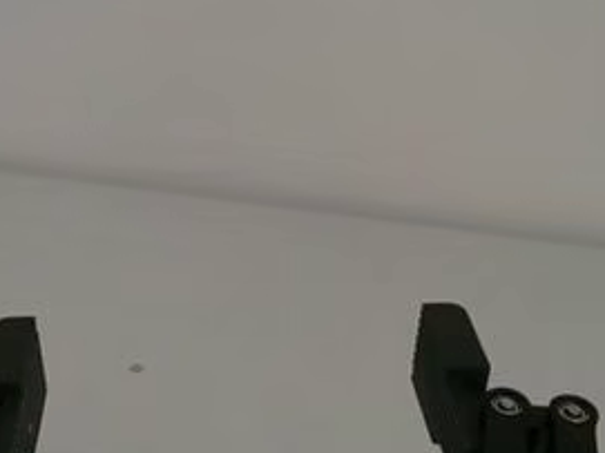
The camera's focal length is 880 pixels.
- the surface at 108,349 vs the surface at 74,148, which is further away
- The surface at 74,148.
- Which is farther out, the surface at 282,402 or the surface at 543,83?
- The surface at 543,83.
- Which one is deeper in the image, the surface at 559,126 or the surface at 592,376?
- The surface at 559,126.
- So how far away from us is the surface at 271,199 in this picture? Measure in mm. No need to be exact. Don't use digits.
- Four hundred ninety-nine millimetres.
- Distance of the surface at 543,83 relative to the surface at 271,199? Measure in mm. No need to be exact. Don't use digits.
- One hundred fifty-seven millimetres.
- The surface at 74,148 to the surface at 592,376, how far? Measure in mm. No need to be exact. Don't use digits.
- Three hundred twelve millimetres.
